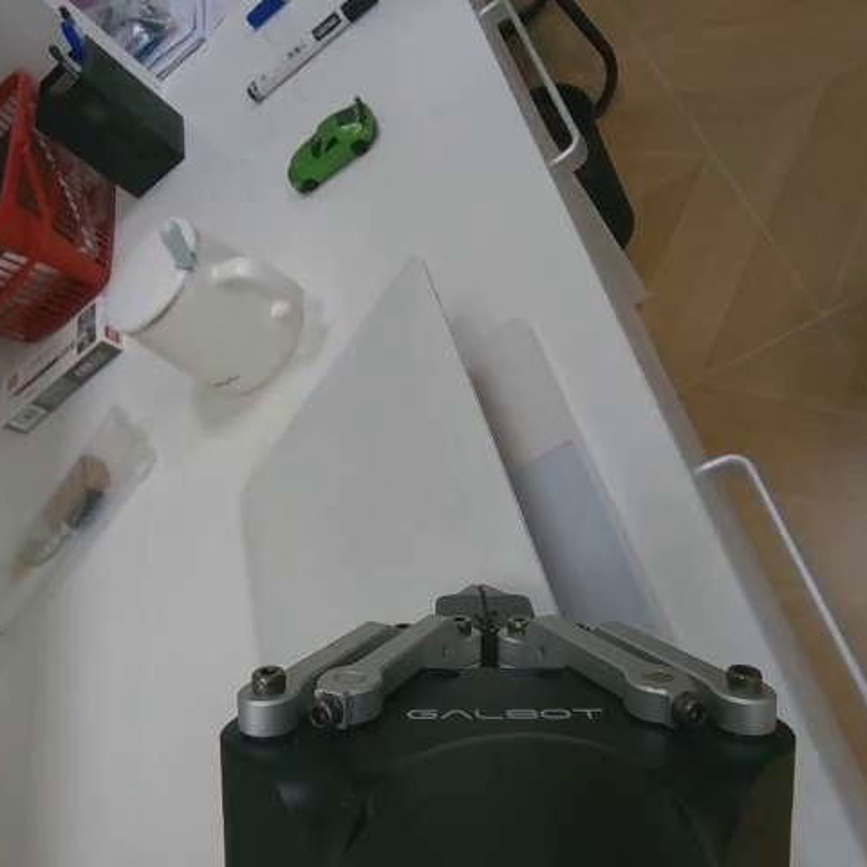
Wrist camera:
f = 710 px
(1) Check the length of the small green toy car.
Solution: ~83 mm.
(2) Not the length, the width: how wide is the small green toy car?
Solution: ~34 mm.
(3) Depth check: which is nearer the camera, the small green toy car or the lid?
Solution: The lid.
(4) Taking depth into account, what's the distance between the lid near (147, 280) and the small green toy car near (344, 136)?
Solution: ~185 mm.
